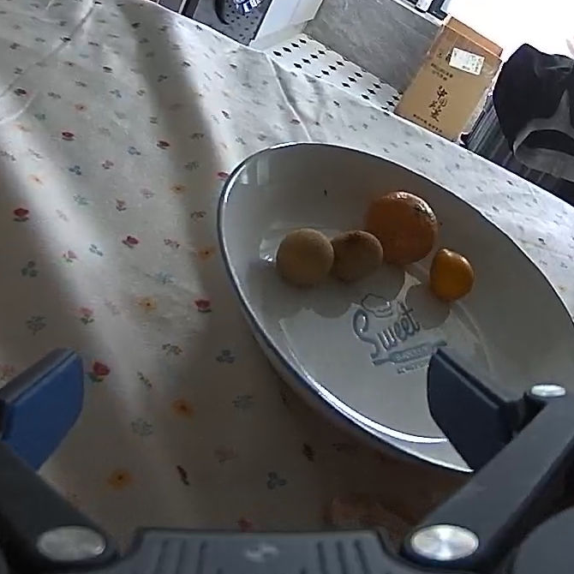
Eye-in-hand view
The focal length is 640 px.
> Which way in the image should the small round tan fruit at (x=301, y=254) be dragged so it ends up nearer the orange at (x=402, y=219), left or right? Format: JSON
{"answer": "right"}
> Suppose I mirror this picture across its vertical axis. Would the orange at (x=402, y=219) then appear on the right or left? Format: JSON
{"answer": "left"}
